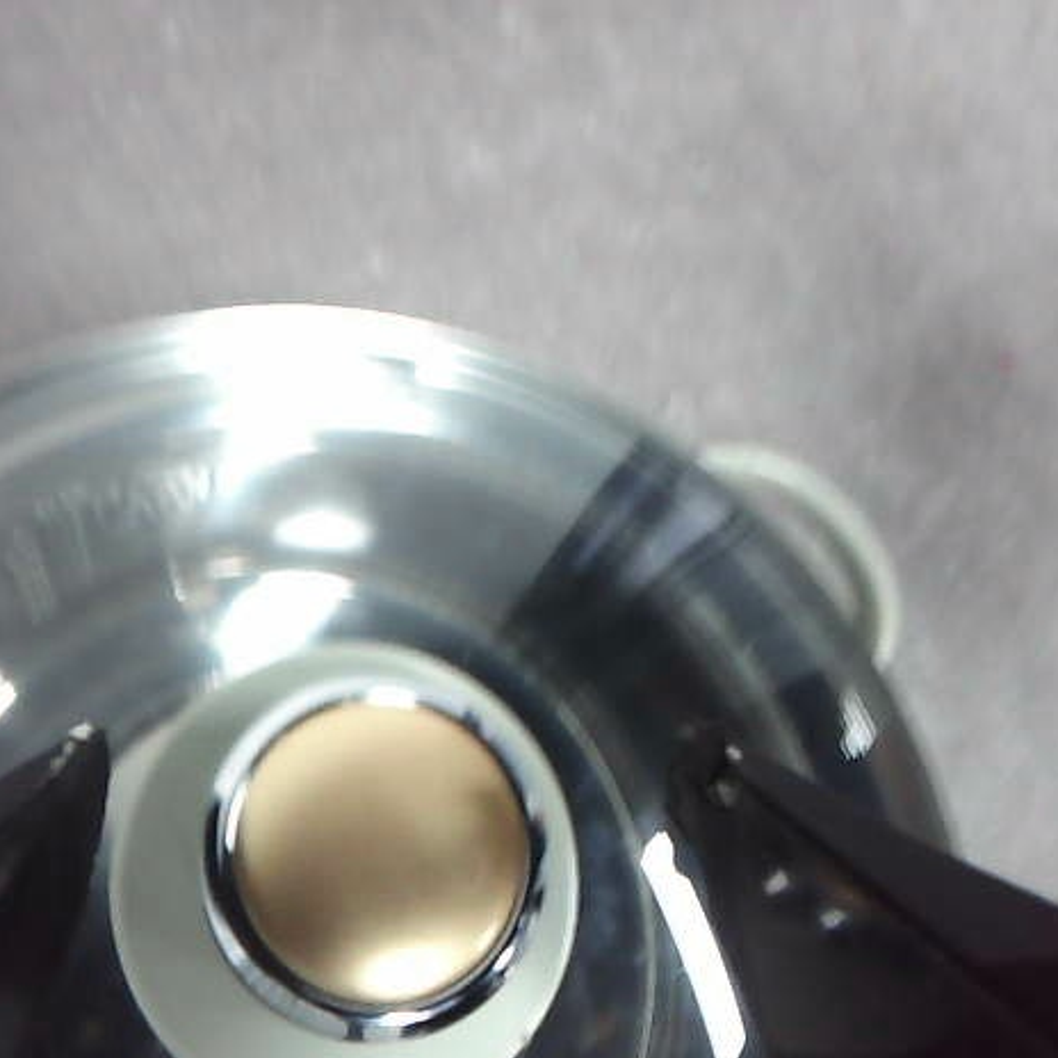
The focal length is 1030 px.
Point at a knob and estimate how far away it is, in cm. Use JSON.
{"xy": [375, 879], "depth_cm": 13.4}
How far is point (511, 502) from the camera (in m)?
0.238
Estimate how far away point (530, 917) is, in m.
0.139
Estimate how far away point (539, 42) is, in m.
0.466
